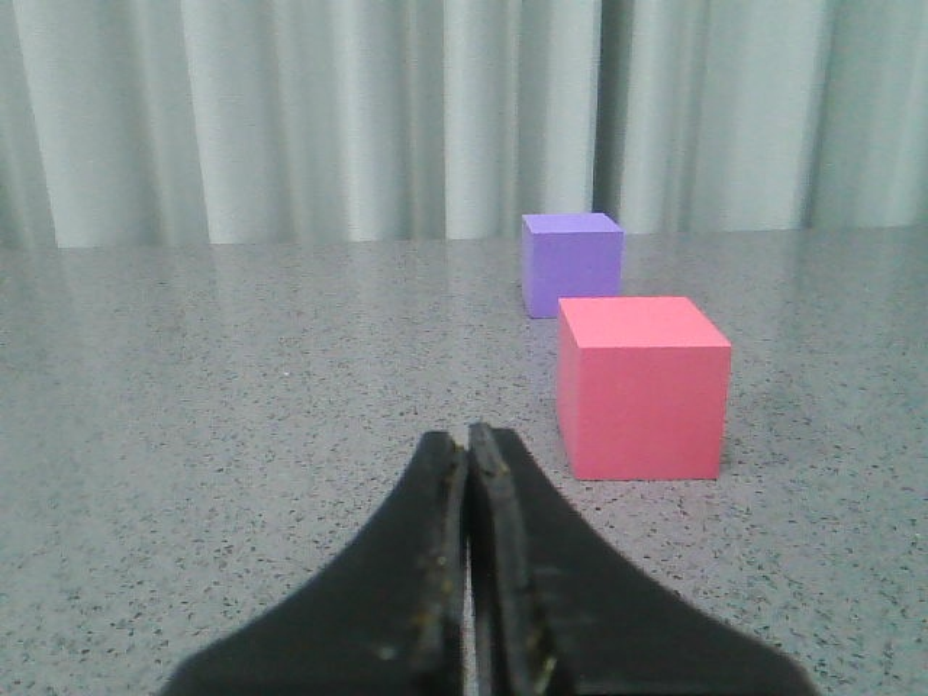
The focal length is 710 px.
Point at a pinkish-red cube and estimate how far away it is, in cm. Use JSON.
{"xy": [643, 361], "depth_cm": 27.8}
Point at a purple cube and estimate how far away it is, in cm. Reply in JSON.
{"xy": [572, 253], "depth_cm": 46.7}
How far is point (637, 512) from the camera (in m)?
0.275
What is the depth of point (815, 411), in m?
0.352
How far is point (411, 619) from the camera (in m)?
0.065
